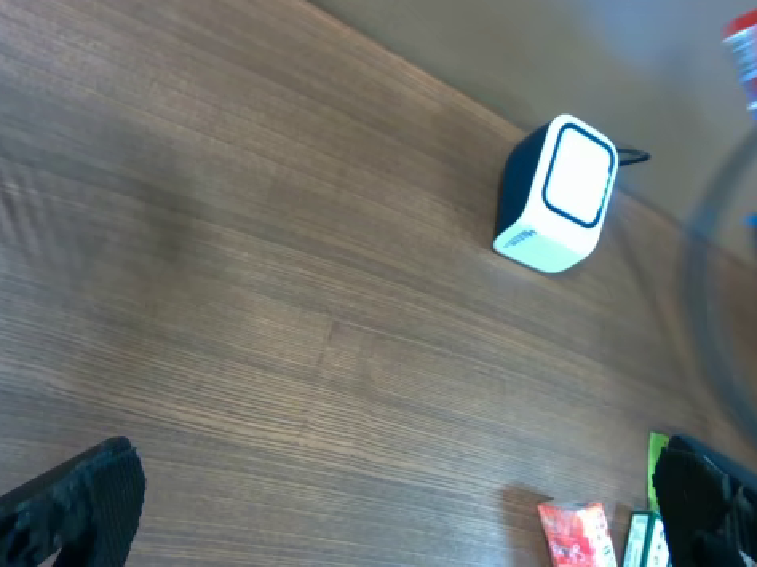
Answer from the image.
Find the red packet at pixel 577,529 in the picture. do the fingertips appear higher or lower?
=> higher
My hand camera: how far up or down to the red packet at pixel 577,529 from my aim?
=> 0.277 metres down
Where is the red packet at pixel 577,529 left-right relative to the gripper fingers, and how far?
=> 0.137 metres right
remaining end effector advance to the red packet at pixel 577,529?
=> 0.204 metres
